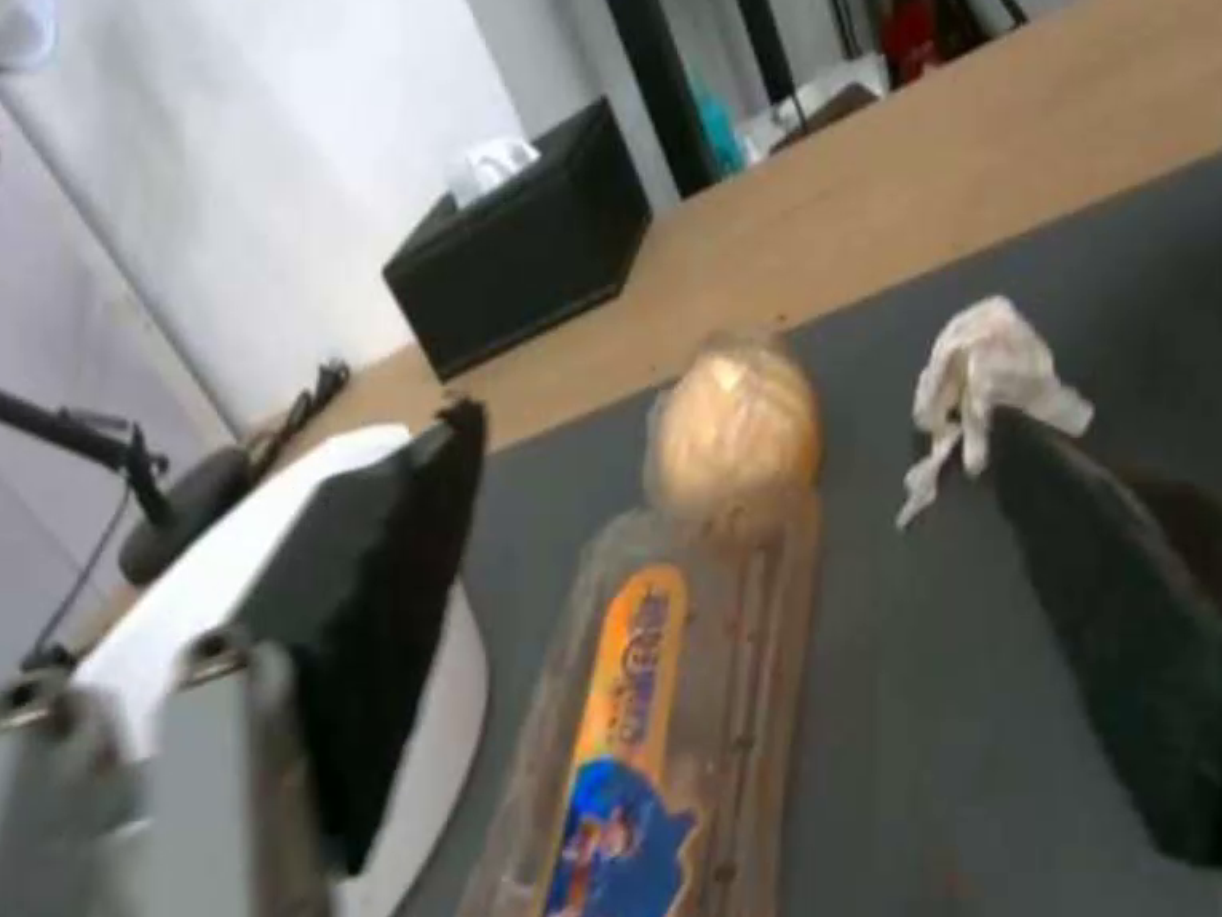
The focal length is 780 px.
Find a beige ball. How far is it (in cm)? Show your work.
Position in the image: (738, 424)
Edges: (655, 420), (821, 449)
Apparent size = √((821 - 655)² + (449 - 420)²) = 169 px
Actual size ≈ 7.6 cm
Depth = focal length × actual size / apparent size = 780 × 7.6 / 169 = 35.1 cm
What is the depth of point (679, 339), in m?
0.54
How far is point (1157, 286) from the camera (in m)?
0.33
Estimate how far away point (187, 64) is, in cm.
77.7
